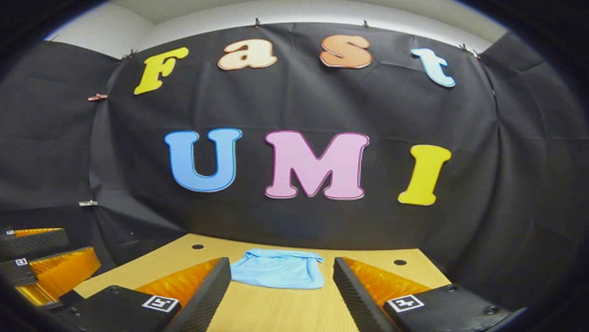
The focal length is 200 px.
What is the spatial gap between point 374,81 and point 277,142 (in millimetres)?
426

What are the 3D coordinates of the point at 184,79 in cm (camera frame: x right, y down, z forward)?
(-44.0, -42.7, 66.0)

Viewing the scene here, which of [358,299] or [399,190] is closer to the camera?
[358,299]

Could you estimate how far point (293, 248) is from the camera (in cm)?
76.9

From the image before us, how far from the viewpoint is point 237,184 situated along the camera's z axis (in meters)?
0.71

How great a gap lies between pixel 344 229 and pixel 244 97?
26.04 inches

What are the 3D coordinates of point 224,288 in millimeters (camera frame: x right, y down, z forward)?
(-49, 98, 111)

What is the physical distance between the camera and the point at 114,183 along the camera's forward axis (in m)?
0.60

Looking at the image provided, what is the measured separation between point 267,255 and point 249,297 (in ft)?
0.86

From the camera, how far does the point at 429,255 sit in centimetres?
71.3

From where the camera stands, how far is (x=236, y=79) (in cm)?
62.3

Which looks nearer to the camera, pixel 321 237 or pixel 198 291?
pixel 198 291

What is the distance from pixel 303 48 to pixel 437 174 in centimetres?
73.0

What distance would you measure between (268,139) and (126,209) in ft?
2.48

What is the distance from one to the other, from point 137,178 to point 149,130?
0.802 ft

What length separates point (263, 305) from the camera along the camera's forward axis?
379 mm

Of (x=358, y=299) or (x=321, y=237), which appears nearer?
(x=358, y=299)

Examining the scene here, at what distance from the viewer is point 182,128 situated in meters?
0.70

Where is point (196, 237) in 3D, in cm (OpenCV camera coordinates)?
(-44.7, 36.4, 78.6)

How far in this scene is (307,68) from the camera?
606mm

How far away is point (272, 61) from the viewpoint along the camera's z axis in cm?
60.8
